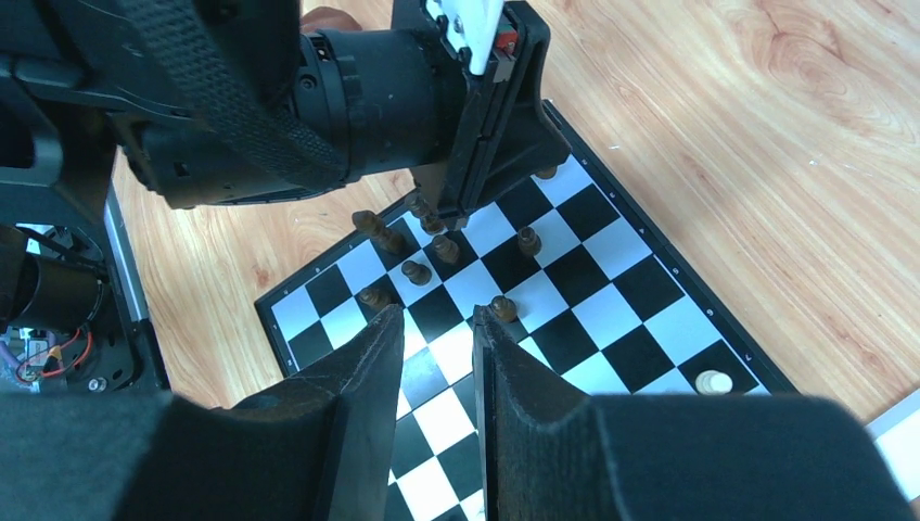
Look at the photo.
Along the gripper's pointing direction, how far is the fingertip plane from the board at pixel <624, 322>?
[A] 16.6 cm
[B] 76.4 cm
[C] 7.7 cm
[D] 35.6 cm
[C] 7.7 cm
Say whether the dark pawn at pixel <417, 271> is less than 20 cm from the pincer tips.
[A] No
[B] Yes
[B] Yes
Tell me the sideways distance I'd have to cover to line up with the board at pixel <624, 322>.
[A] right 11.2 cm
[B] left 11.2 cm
[A] right 11.2 cm
